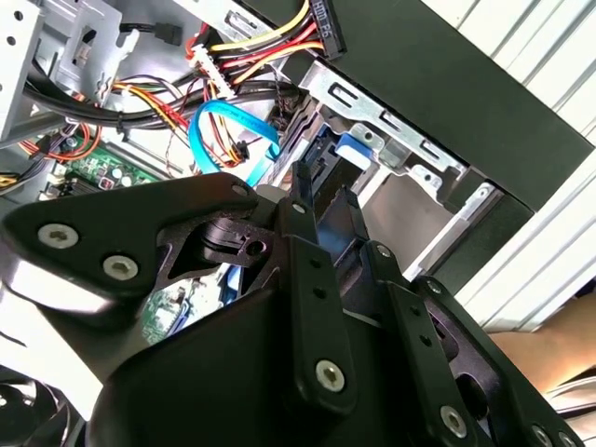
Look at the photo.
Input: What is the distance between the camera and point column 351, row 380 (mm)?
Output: Its depth is about 66mm.
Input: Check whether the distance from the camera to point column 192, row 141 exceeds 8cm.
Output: yep
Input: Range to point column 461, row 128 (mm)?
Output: I'd estimate 150mm.
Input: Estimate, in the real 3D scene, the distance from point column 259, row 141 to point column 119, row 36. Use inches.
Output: Somewhere around 4.8in.
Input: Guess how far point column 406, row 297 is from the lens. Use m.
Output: Depth: 0.098m.
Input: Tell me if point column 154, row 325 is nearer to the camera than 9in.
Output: nope
